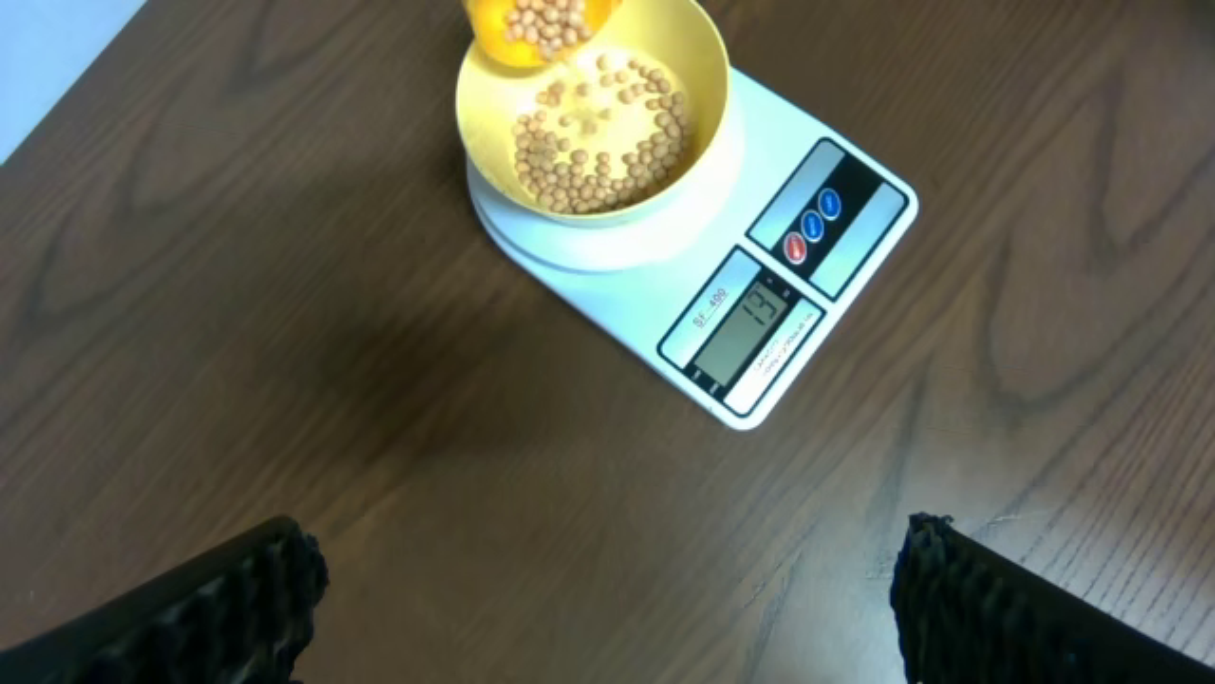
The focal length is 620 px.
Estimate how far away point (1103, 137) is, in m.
0.318
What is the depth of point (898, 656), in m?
0.278
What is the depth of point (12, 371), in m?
0.361
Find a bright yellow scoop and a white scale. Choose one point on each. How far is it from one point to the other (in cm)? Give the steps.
Bright yellow scoop: at (517, 54), depth ~ 26.2 cm
White scale: at (718, 284), depth ~ 30.3 cm
Offset in the image plane ~ 13.2 cm
Depth offset = 30.3 - 26.2 = 4.1 cm
Total distance = sqrt(offset in the image plane**2 + depth offset**2) = sqrt(13.2**2 + 4.1**2) = 13.8 cm
